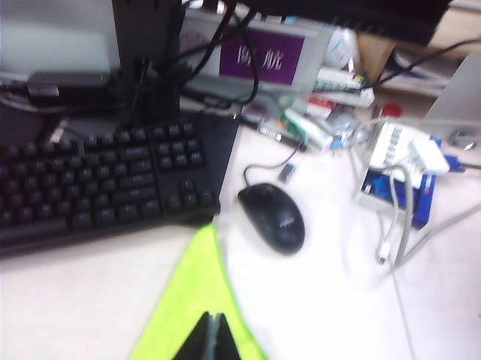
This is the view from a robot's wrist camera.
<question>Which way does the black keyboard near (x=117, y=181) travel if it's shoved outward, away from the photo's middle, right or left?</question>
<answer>left</answer>
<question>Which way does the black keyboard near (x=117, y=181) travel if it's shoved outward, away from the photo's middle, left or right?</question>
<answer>left</answer>
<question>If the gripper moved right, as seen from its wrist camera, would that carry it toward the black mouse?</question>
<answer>yes</answer>
